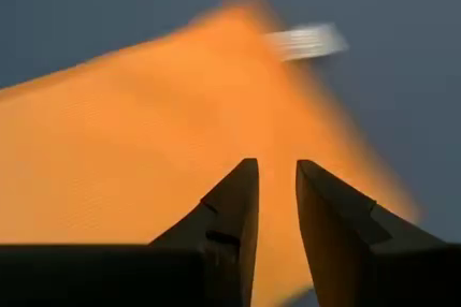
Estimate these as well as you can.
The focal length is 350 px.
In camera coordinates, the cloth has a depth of 7.2 inches.
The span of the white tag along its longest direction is 1.6 inches.
